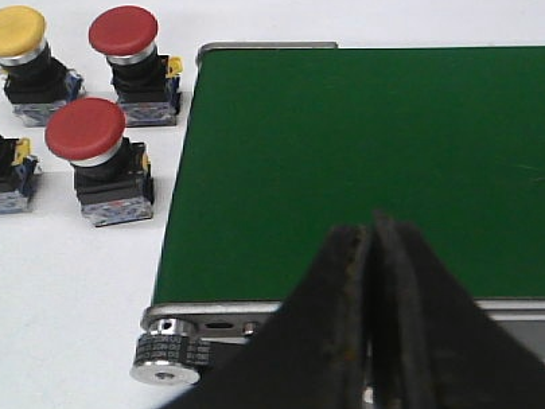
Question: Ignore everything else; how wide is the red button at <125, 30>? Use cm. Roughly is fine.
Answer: 4 cm.

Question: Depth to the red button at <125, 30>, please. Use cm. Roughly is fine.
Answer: 37 cm.

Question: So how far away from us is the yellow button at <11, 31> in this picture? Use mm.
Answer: 370 mm.

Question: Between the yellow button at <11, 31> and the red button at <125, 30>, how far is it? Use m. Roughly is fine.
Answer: 0.06 m.

